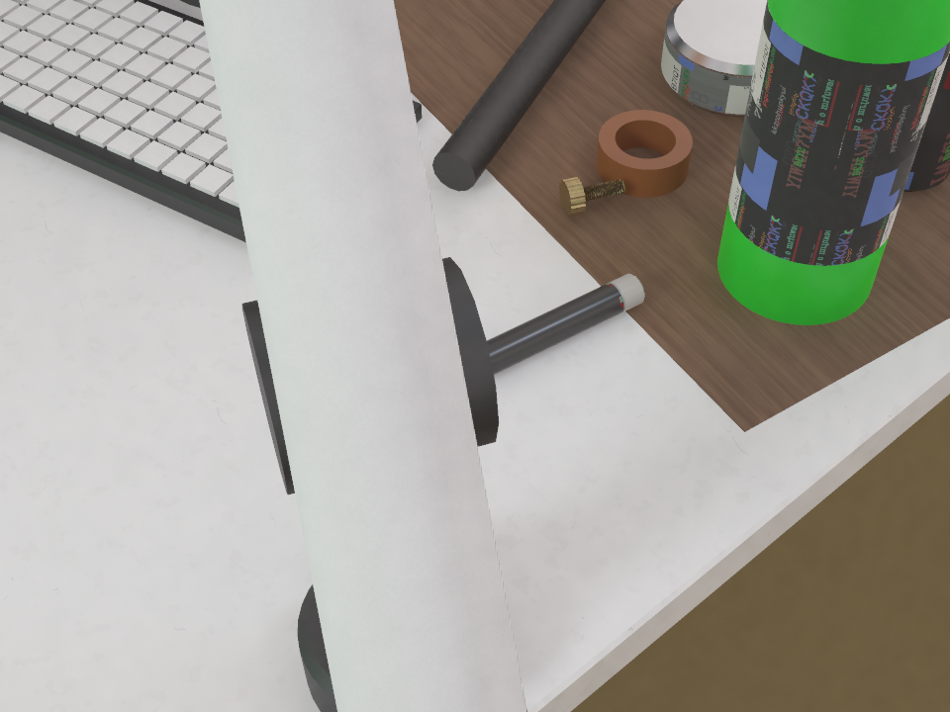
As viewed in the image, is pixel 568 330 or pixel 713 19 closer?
pixel 568 330

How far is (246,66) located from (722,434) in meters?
0.35

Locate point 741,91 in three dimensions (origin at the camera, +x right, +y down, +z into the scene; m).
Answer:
(0.146, -0.144, 0.687)

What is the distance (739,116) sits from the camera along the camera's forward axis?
0.70 metres

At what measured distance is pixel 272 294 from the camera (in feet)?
0.89

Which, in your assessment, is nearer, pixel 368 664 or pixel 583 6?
pixel 368 664

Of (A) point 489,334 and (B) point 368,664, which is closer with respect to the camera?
(B) point 368,664

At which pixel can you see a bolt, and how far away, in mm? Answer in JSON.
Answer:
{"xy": [581, 194], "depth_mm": 639}

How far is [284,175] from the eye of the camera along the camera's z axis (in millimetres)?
264

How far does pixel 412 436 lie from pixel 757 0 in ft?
1.75

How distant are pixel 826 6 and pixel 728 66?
0.20 meters

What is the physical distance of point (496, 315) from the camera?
60.7 centimetres

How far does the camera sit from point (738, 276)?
0.60 metres

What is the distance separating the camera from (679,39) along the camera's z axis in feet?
2.28

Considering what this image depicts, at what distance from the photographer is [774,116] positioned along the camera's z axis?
0.53 m

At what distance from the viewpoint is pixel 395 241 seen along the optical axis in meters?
0.27

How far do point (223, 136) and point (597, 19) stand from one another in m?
0.25

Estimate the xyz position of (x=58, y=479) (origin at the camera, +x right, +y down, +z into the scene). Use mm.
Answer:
(-180, 53, 545)
